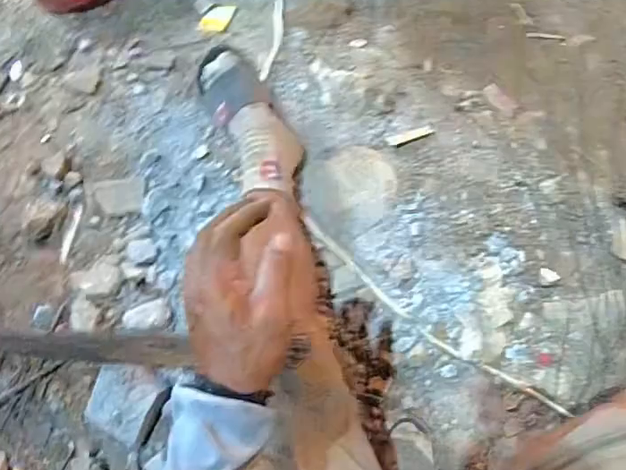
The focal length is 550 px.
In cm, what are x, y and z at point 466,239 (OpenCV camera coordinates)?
(24.5, 0.4, 86.1)

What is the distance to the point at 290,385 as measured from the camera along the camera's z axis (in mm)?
537

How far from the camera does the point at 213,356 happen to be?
0.350m

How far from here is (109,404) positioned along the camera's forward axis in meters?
0.741

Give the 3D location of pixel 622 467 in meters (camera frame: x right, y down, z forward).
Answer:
(0.298, 0.217, 0.436)

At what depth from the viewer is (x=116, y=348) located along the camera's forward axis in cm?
80.4

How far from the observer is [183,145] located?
3.127ft

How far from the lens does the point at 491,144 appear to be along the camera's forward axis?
3.083 feet

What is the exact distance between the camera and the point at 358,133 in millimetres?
936

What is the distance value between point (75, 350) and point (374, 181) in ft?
1.819

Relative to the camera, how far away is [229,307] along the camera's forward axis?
348mm

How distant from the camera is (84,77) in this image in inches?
40.43

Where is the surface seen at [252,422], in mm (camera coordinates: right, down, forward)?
(-41, 120, 342)
